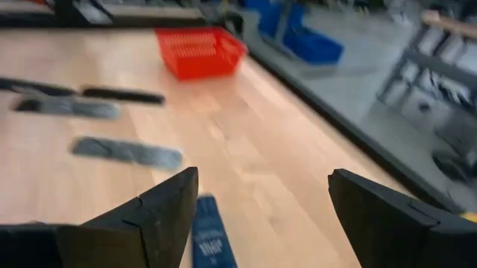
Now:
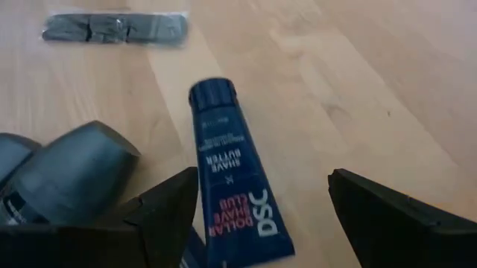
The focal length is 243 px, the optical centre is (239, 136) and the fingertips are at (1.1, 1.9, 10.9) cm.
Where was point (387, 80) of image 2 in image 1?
[303, 205]
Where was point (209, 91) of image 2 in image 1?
[204, 203]
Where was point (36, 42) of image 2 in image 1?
[63, 153]
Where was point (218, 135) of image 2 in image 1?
[207, 229]
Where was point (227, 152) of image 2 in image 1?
[212, 241]
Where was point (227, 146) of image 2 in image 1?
[213, 237]
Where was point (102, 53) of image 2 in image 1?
[117, 168]
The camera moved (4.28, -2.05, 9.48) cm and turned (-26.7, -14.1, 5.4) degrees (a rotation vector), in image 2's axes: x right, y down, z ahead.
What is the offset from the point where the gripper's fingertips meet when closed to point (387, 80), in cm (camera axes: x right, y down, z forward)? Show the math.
Match in image 1: (303, 205)
Lens distortion: small
Corrected for the turn = (303, 205) rotated by (26.7, 14.1, -5.4) degrees = (373, 80)
Shift in x = 373 - 387 = -14 px
Pixels from centre = 373 - 239 = 134 px
Depth = (focal length × move right - pixels from centre × move ahead) / shift = (243 × 4.28 - 134 × 9.48) / (-14) = (1040.04 - 1270.32) / (-14) = -230.28 / (-14) = 16.4 cm
Right of the camera = (x - centre x) × depth / focal length = (387 - 239) × 16.4 / 243 = 10.0 cm
Down from the camera = (y - centre y) × depth / focal length = (80 - 136) × 16.4 / 243 = -3.8 cm
From the fingertips = (right, down, depth) - fingertips = (10.0, -3.8, 16.4) - (1.1, 1.9, 10.9) = (8.9, -5.7, 5.5) cm
Between the fingers? no
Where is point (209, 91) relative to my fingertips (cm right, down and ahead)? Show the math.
Match in image 1: (204, 203)
Lens distortion: small
Corrected for the turn = (204, 203) rotated by (26.7, 14.1, -5.4) degrees = (266, 87)
Shift in x = 266 - 209 = 57 px
Pixels from centre = 266 - 239 = 27 px
Depth = (focal length × move right - pixels from centre × move ahead) / shift = (243 × 4.28 - 27 × 9.48) / 57 = (1040.04 - 255.96) / 57 = 784.08 / 57 = 13.8 cm
Right of the camera = (x - centre x) × depth / focal length = (209 - 239) × 13.8 / 243 = -1.7 cm
Down from the camera = (y - centre y) × depth / focal length = (91 - 136) × 13.8 / 243 = -2.6 cm
From the fingertips = (right, down, depth) - fingertips = (-1.7, -2.6, 13.8) - (1.1, 1.9, 10.9) = (-2.8, -4.5, 2.9) cm
Between the fingers? no
